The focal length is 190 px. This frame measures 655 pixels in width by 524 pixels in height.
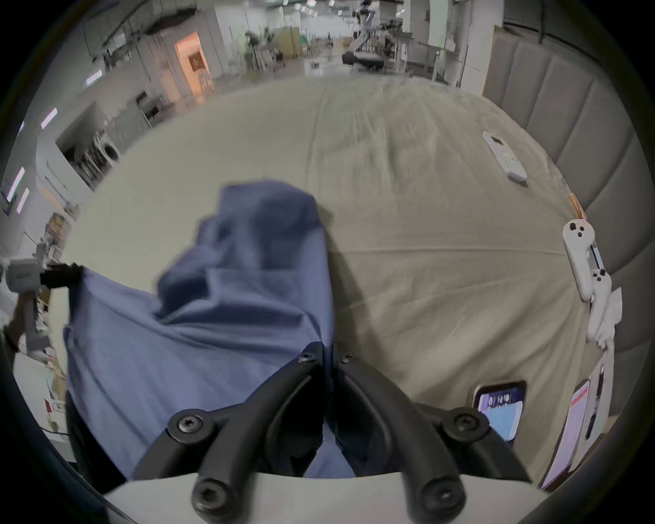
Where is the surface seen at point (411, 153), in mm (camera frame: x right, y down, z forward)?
(114, -148, 223)

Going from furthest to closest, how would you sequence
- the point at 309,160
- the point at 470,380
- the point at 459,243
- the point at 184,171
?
the point at 184,171 → the point at 309,160 → the point at 459,243 → the point at 470,380

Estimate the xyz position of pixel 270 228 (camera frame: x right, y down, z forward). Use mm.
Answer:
(-52, -31, 170)

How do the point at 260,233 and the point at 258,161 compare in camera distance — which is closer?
the point at 260,233

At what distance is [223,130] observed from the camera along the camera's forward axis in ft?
1.088

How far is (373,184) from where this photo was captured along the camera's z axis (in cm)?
20.2

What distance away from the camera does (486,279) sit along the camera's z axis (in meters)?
0.143

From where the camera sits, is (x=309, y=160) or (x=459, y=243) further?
(x=309, y=160)

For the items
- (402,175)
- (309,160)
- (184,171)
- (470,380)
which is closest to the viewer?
(470,380)

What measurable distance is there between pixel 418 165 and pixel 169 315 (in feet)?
1.101

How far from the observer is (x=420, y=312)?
14.1 cm

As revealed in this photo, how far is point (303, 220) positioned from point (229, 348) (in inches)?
5.19

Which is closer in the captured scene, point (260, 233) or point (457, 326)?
point (457, 326)

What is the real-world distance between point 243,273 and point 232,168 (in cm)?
18.7

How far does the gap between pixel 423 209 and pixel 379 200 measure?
0.047 meters

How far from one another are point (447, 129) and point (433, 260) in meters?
0.284

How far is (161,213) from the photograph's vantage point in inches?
9.18

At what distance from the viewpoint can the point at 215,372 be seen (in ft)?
0.423

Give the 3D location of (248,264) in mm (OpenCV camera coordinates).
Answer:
(-70, 2, 163)

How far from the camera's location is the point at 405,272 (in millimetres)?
157

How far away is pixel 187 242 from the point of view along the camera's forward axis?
0.198 meters

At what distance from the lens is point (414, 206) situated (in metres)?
0.184
